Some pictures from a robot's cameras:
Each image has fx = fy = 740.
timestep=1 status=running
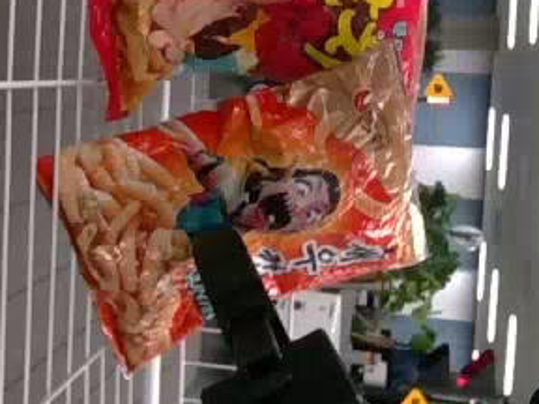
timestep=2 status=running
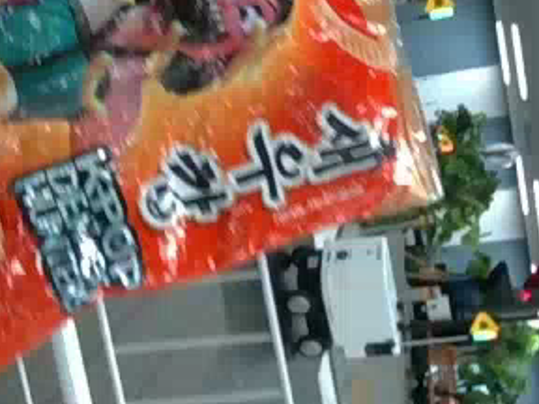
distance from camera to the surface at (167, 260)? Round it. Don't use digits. twenty-four centimetres
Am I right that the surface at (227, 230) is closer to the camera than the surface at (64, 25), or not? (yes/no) no
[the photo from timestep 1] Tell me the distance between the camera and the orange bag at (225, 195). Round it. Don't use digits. forty-one centimetres
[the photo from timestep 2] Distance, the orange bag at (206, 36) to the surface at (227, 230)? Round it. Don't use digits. seven centimetres
